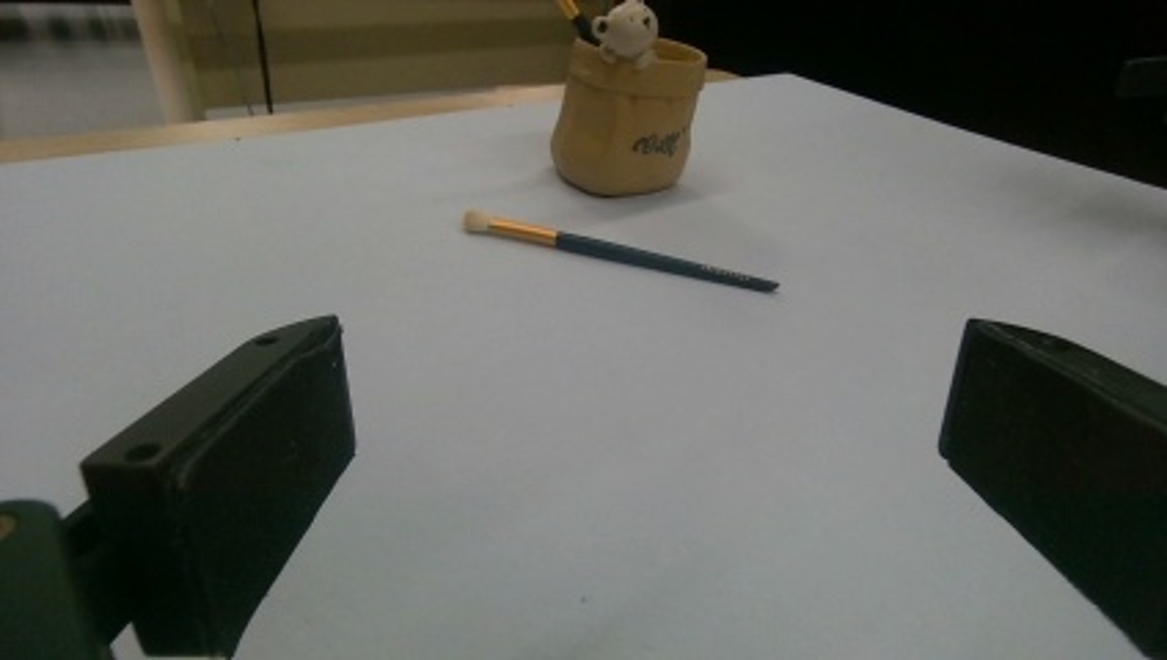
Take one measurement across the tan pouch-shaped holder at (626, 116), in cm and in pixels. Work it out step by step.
Physical size: about 7.5 cm
Edge pixels: (562, 102), (689, 130)
Size in pixels = sqrt((689 - 562)^2 + (130 - 102)^2) = 130 px
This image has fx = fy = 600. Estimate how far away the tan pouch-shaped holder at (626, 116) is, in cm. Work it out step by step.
Depth = focal length * physical size / size in pixels = 600 * 7.5 / 130 = 34.6 cm
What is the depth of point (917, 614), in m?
0.161
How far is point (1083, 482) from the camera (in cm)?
7.1
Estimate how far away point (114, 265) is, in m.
0.241
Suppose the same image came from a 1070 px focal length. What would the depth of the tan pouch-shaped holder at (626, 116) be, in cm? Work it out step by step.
Depth = focal length * physical size / size in pixels = 1070 * 7.5 / 130 = 61.7 cm
